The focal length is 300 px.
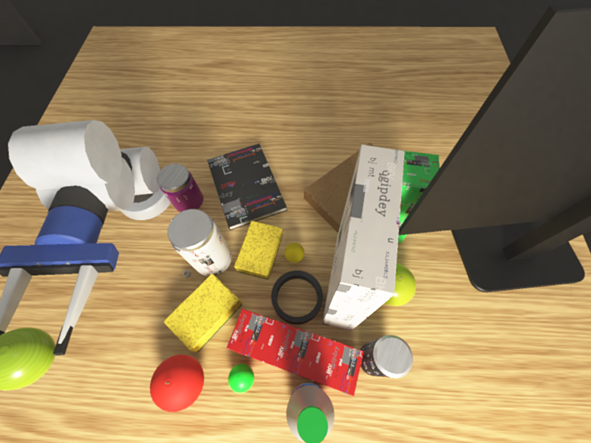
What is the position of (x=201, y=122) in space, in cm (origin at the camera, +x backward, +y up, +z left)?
(-78.0, 25.8, 24.4)

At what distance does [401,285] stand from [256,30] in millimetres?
893

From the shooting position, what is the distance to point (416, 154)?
470 millimetres

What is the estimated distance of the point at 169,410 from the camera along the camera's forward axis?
0.449 metres

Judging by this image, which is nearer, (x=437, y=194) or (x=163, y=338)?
(x=437, y=194)

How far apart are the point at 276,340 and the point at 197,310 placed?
0.156m

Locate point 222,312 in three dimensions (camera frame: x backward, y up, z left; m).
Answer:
(-0.525, -0.159, 0.127)

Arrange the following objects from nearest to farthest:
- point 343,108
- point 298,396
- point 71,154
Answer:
point 298,396 < point 71,154 < point 343,108

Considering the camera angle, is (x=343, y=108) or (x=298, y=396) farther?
(x=343, y=108)

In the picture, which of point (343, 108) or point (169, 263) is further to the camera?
point (343, 108)

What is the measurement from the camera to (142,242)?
24.87 inches

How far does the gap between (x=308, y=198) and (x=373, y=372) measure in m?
0.350

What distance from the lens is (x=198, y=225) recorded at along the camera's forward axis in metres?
0.481

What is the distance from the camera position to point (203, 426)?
485mm

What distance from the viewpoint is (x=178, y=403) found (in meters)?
0.445

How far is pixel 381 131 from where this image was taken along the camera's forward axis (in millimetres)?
754

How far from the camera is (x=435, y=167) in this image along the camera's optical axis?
45.8cm

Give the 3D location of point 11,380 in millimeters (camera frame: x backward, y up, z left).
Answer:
(-304, -161, 288)

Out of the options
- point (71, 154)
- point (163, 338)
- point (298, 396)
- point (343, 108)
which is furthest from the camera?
point (343, 108)

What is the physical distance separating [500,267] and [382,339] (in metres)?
0.332

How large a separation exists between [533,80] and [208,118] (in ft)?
2.329

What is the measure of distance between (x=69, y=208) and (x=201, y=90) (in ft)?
1.790

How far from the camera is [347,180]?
645 mm
